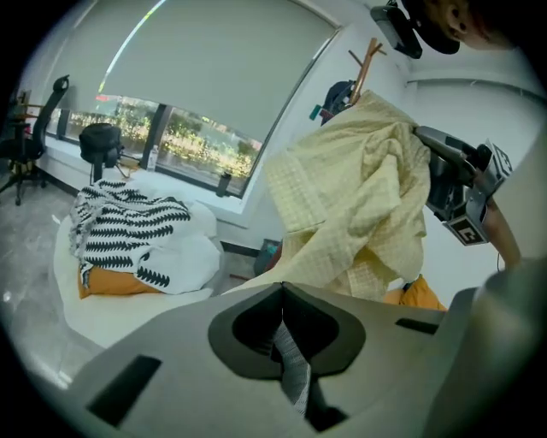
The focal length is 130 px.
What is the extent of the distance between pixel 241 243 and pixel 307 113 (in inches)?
44.13

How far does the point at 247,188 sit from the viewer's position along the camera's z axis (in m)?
1.072

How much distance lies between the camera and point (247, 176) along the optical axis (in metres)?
1.115

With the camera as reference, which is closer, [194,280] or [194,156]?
[194,280]

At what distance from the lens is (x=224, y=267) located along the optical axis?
55.6 cm

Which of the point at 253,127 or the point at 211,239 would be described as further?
the point at 253,127

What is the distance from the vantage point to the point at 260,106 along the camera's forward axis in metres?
0.795

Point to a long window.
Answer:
(197, 141)

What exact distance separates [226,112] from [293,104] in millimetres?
482

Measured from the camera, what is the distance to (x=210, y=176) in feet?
3.424

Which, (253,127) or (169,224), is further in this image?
(253,127)

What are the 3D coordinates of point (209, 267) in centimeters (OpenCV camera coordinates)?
(-28.0, 19.9, 48.1)

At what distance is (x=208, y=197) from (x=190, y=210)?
376 mm

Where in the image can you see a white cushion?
(85, 309)

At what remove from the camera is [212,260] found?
19.76 inches

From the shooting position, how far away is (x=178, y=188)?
0.801m

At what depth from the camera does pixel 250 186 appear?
978 mm

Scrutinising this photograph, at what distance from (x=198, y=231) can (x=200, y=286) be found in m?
0.258

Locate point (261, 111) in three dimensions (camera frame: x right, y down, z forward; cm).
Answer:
(-12.7, -82.0, 81.6)
